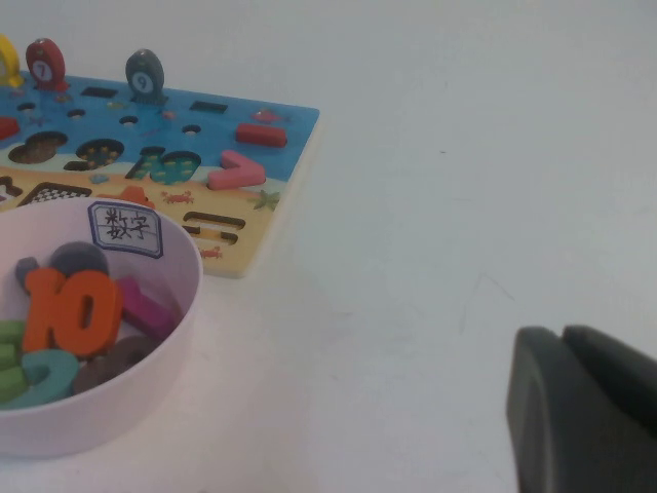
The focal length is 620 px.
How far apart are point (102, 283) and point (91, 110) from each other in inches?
8.23

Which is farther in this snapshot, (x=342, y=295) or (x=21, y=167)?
(x=21, y=167)

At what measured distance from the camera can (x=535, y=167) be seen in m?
0.40

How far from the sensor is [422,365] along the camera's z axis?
0.27 meters

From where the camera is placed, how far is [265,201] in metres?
0.36

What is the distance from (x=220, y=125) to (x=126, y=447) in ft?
0.80

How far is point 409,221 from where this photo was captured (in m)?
0.35

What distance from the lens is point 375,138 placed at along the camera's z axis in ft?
1.39

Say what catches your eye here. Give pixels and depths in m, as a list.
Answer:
- board [278, 154]: 0.399 m

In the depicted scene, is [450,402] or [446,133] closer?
[450,402]

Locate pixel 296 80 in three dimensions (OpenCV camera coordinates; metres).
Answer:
(-0.019, -0.137, 0.490)

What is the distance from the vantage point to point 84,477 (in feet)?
0.76

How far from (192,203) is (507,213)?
18.1cm

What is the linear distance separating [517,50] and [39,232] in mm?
421

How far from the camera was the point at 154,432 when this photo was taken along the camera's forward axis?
0.25 m

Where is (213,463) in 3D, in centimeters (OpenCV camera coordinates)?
(-4.1, 8.0, 23.7)

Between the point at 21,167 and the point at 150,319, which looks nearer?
the point at 150,319

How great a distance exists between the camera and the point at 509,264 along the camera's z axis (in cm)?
32.4
